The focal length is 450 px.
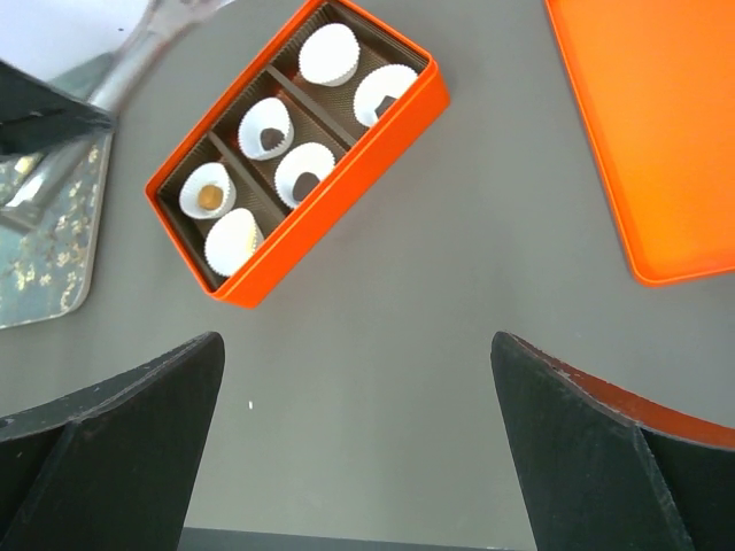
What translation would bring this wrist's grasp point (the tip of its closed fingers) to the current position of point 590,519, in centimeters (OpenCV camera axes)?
(4.6, 2.6, -6.4)

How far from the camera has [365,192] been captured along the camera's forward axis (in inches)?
18.63

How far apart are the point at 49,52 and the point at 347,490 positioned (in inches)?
32.96

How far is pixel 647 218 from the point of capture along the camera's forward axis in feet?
1.170

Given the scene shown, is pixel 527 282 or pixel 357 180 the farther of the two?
pixel 357 180

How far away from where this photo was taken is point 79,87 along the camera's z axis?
760mm

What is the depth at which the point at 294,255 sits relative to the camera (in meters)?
0.473

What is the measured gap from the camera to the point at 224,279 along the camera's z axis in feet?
1.579

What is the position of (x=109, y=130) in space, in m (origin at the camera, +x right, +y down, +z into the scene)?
(-0.194, -0.112, 0.335)

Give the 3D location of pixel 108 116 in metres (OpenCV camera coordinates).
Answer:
(-0.194, -0.122, 0.333)

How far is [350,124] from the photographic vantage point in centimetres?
49.4

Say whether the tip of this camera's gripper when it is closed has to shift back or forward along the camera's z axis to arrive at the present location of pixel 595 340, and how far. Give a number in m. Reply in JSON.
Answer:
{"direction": "forward", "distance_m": 0.202}

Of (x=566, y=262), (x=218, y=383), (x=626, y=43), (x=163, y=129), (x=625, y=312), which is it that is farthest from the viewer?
(x=163, y=129)

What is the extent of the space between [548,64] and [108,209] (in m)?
0.603

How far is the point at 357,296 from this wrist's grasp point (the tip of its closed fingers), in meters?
0.297

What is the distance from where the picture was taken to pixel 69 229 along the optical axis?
66.8cm

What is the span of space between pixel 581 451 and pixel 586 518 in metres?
0.013

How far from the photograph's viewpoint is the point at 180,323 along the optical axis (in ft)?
1.753

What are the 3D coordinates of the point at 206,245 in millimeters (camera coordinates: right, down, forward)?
(-178, -38, 497)

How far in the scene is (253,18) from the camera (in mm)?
629

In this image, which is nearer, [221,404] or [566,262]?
[566,262]

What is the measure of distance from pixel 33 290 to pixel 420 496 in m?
0.641

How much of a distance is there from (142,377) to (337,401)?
1.118 feet

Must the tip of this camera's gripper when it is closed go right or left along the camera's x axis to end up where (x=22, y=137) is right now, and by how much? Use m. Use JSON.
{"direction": "left", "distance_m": 0.230}

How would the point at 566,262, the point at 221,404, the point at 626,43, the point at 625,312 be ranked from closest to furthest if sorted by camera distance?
the point at 625,312 < the point at 566,262 < the point at 626,43 < the point at 221,404

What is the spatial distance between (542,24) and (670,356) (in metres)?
0.333

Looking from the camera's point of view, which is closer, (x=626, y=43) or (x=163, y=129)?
(x=626, y=43)
